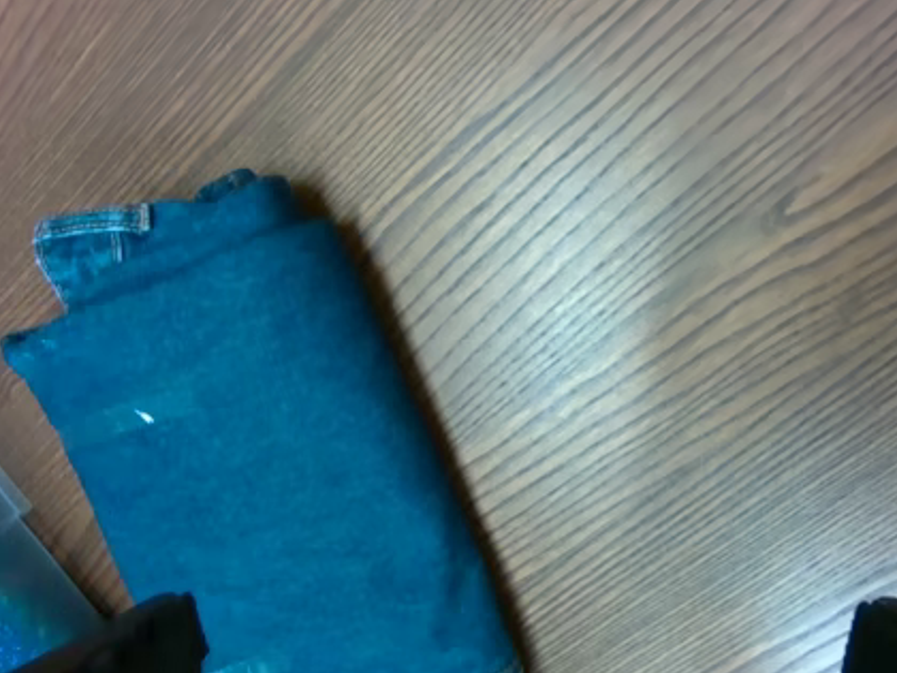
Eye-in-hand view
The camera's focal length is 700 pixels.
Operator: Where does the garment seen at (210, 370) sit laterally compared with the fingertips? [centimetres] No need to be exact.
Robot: left by 14 centimetres
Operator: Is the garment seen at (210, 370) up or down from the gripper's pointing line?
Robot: down
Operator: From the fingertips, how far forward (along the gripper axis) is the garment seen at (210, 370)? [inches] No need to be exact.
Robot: about 8 inches
